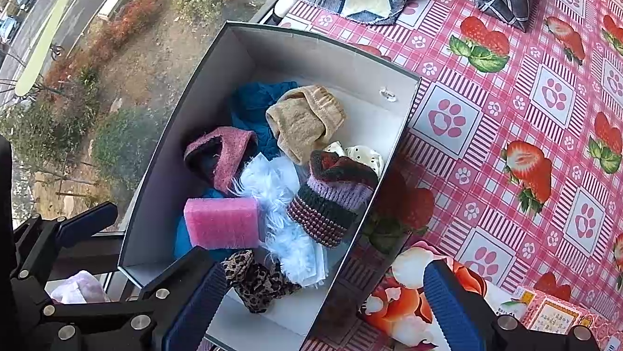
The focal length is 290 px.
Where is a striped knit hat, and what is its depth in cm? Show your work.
Location: (333, 199)
Opposite edges: (313, 239), (349, 157)
Size in the image = √((349 − 313)² + (239 − 157)²) = 90 px
Actual size ≈ 7.3 cm
Depth = focal length × actual size ÷ size in the image = 290 × 7.3 ÷ 90 = 23.5 cm
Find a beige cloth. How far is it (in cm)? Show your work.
Location: (307, 122)
Opposite edges: (278, 145), (332, 94)
Size in the image = √((332 − 278)² + (145 − 94)²) = 74 px
Actual size ≈ 7.2 cm
Depth = focal length × actual size ÷ size in the image = 290 × 7.2 ÷ 74 = 28.2 cm
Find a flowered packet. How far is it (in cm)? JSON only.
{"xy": [405, 309], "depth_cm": 22.5}
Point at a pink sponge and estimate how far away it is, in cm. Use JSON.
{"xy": [221, 223], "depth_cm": 24.9}
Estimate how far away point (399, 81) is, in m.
0.241
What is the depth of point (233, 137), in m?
0.276
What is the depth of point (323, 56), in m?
0.265
